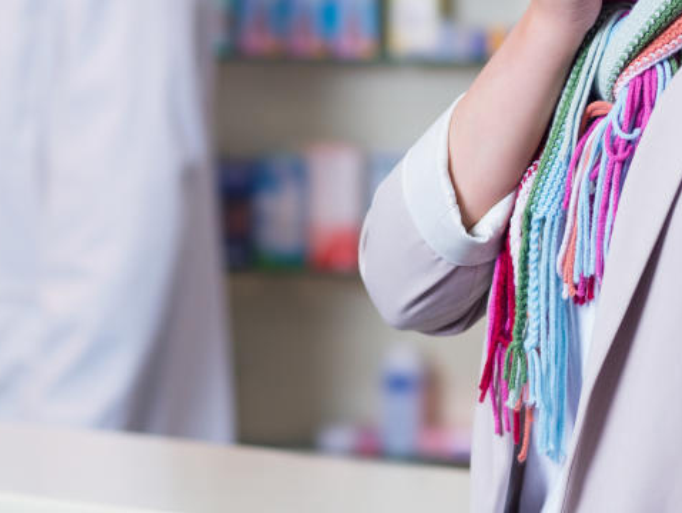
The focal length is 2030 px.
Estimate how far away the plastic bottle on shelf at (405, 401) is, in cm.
373.8
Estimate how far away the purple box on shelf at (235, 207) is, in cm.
383.0
